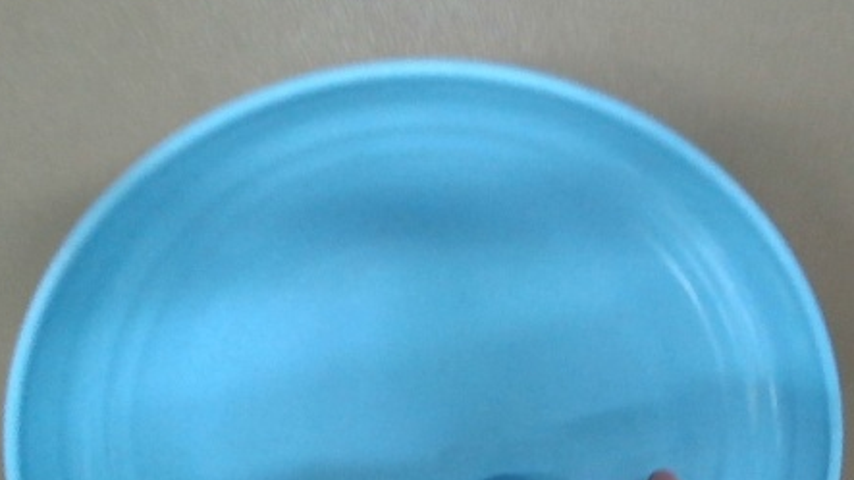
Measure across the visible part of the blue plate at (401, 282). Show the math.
Real size ≈ 18.7 cm
Edges: (11, 369), (836, 385)
Size in pixels = √((836 - 11)² + (385 - 369)²) = 825 px
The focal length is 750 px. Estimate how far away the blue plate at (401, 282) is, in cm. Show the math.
Depth = focal length × real size / size in pixels = 750 × 18.7 / 825 = 17.0 cm
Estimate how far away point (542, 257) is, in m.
0.185
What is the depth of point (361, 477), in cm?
19.8
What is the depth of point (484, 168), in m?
0.176
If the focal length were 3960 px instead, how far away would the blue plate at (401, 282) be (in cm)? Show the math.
Depth = focal length × real size / size in pixels = 3960 × 18.7 / 825 = 89.8 cm
